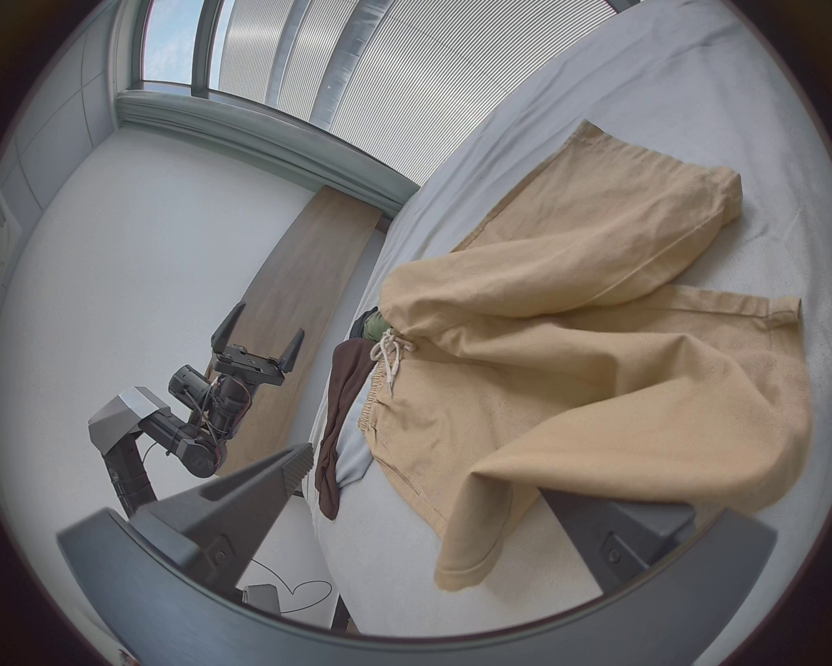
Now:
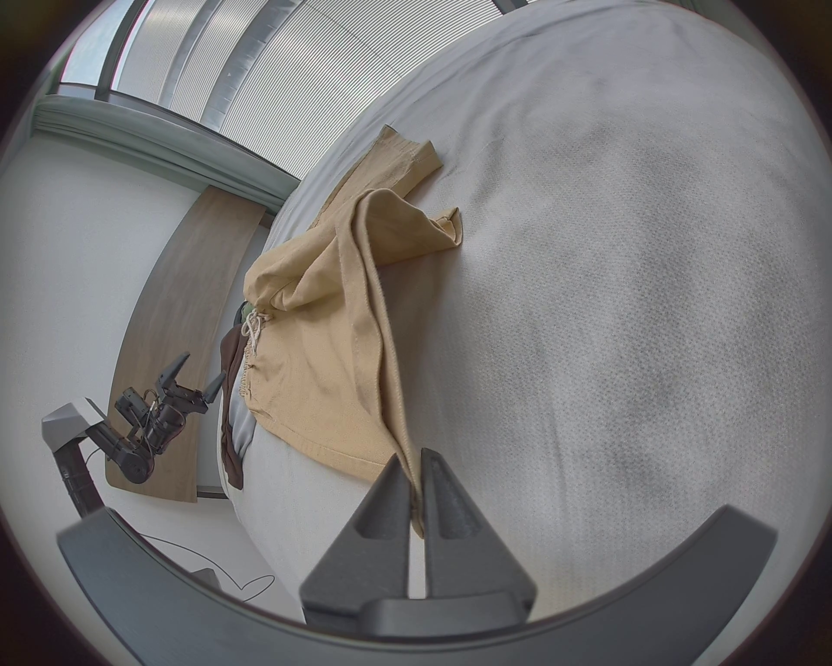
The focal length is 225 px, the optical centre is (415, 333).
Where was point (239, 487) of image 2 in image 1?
[330, 517]
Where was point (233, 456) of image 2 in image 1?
[332, 484]
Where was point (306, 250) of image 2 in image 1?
[547, 290]
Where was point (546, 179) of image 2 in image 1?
out of view
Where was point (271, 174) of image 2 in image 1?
[388, 177]
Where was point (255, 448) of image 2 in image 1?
[368, 495]
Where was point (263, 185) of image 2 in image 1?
[380, 188]
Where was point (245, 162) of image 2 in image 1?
[362, 164]
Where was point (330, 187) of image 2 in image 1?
[489, 192]
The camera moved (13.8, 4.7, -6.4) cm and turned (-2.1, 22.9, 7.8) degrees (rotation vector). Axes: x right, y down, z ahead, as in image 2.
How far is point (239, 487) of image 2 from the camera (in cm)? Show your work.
Match in image 1: (330, 517)
Lens distortion: too large to triangulate
Estimated depth ~ 34.9 cm
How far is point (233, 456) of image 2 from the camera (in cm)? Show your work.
Match in image 1: (332, 484)
Lens distortion: too large to triangulate
Estimated depth ~ 36.8 cm
